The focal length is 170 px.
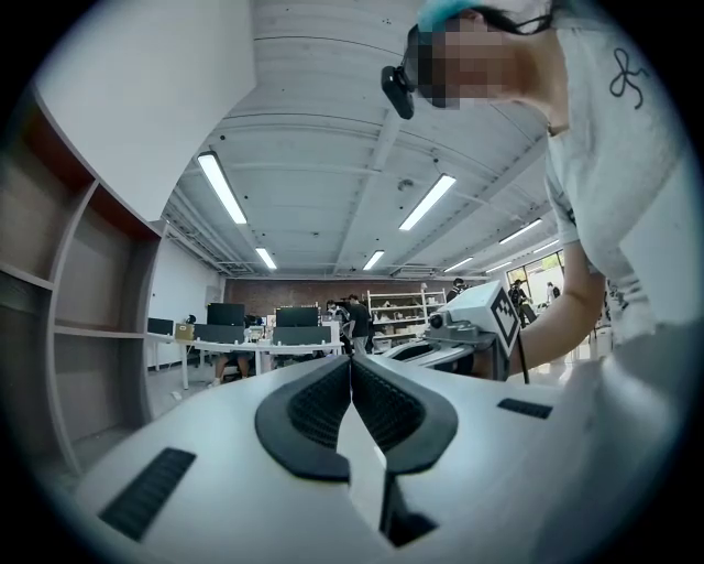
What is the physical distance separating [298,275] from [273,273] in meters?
0.790

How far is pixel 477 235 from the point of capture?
3.611 meters

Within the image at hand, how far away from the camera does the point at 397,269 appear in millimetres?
5158

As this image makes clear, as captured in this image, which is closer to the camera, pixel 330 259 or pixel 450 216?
pixel 450 216

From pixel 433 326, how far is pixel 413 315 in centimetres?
521.6

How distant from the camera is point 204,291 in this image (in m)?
3.777

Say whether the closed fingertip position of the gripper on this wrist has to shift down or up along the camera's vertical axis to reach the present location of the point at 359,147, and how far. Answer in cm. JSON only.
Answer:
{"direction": "up", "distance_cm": 157.7}

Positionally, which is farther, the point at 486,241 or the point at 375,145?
the point at 486,241

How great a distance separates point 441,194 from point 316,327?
2.510 meters

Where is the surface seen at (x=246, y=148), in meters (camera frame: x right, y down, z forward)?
(-1.192, -1.497, 1.432)

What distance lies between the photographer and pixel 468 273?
5.158 m

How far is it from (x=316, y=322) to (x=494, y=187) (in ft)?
11.762

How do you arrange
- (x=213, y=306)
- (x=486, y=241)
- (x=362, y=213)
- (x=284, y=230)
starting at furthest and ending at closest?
(x=486, y=241)
(x=284, y=230)
(x=362, y=213)
(x=213, y=306)

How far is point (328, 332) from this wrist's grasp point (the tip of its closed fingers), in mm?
2344

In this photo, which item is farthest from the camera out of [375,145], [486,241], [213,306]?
[486,241]

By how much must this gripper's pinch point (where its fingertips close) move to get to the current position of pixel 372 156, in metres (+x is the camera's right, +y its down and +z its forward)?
(0.258, -1.522, 1.633)

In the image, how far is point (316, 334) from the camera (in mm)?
2266

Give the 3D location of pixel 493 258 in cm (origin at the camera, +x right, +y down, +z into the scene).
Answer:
(479.6, -66.0, 453.5)

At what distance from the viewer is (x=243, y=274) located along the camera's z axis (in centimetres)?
459.5

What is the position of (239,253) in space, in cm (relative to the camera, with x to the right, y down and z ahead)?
(-297.9, -64.5, 394.1)

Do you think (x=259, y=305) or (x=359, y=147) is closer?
(x=359, y=147)

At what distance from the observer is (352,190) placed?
2338mm

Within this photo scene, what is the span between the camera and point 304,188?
7.304 ft

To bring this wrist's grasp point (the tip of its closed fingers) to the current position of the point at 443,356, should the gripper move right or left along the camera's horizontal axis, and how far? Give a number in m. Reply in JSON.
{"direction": "right", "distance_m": 0.080}

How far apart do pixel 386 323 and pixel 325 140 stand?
4.573 m

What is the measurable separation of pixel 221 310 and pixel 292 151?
7.932ft

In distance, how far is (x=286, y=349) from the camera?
2.075m
